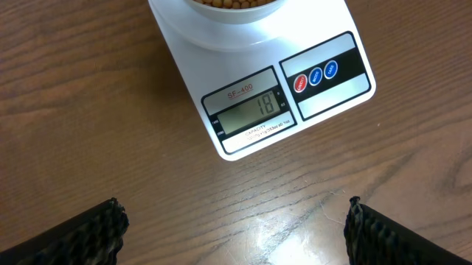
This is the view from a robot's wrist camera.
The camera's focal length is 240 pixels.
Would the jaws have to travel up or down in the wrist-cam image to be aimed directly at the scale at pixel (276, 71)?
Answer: Up.
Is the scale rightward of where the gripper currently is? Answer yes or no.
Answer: Yes.
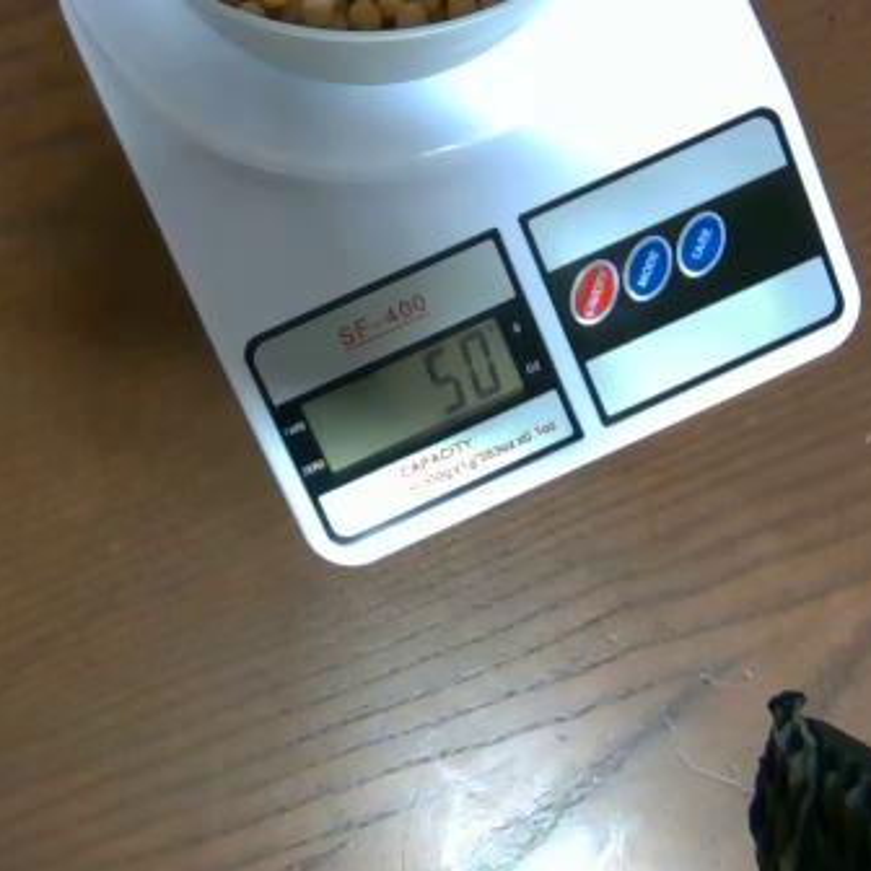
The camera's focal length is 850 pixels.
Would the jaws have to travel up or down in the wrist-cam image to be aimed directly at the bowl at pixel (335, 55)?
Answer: Up.
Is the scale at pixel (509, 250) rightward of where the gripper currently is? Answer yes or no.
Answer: Yes.
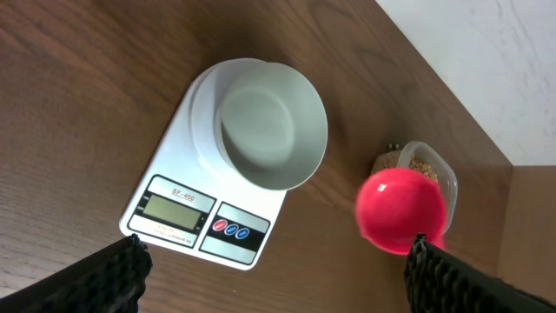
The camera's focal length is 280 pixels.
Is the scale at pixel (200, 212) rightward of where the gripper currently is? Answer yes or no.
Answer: No.
